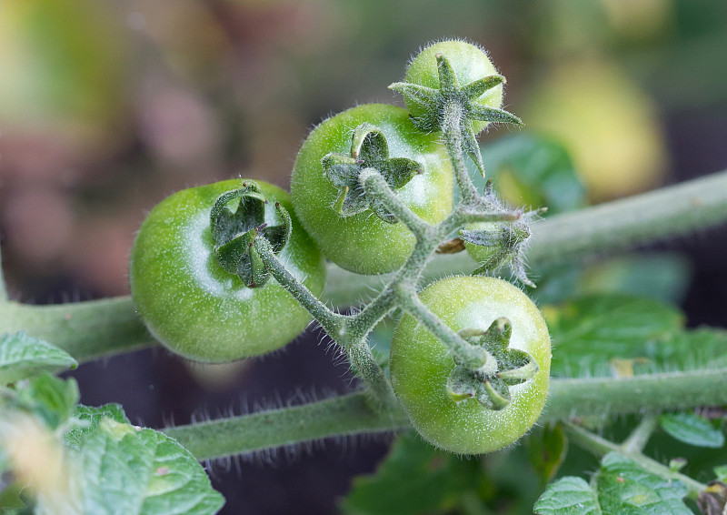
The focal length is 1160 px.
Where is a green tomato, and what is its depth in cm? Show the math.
Position in the image: (211, 290)
Edges: (134, 243), (307, 323)
Size in the image = √((307 - 134)² + (323 - 243)²) = 191 px
Physical size ≈ 2.8 cm
Depth = focal length · physical size / size in the image = 1160 · 2.8 / 191 = 17.0 cm
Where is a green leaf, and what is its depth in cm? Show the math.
Position in the image: (607, 332)
Edges: (554, 345), (682, 316)
Size in the image = √((682 - 554)² + (345 - 316)²) = 131 px
Physical size ≈ 2.7 cm
Depth = focal length · physical size / size in the image = 1160 · 2.7 / 131 = 23.9 cm
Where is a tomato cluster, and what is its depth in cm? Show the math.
Position in the image: (359, 237)
Edges: (159, 205), (541, 318)
Size in the image = √((541 - 159)² + (318 - 205)²) = 398 px
Physical size ≈ 5.8 cm
Depth = focal length · physical size / size in the image = 1160 · 5.8 / 398 = 16.9 cm
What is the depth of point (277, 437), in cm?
18.4
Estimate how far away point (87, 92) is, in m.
0.31
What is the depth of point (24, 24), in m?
0.30
